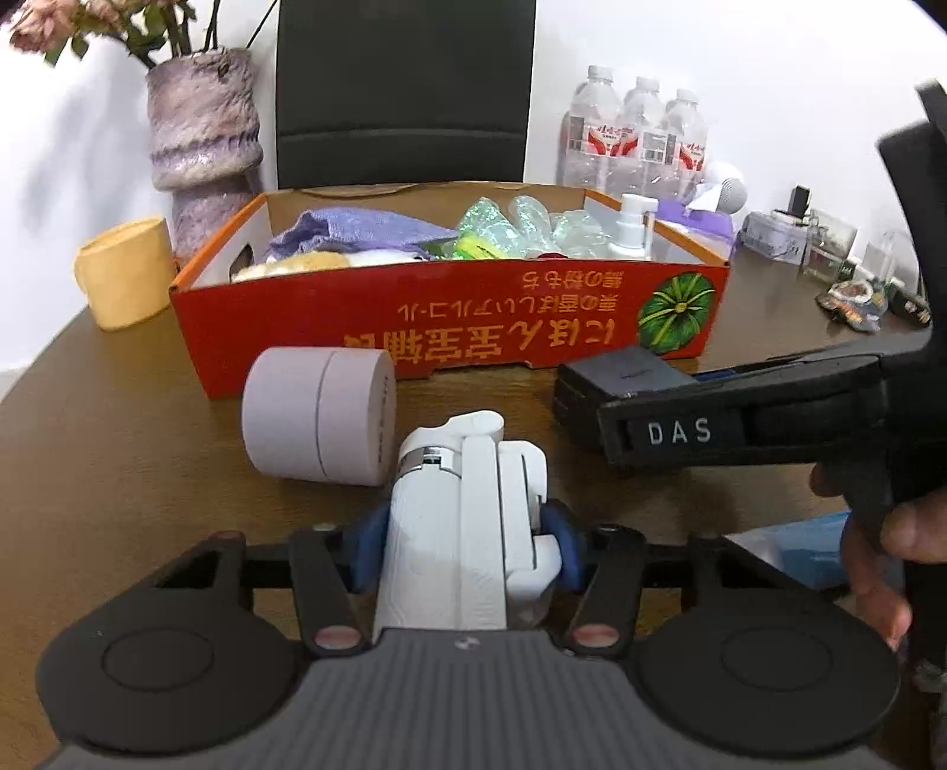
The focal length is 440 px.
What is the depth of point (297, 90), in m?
0.32
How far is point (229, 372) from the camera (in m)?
0.21
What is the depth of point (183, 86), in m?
0.28
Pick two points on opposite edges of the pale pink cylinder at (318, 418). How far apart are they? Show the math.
Physical size ≈ 5.2 cm
Edges: (316, 481), (321, 348)
Size in pixels = sqrt((321 - 316)^2 + (481 - 348)^2) = 133 px
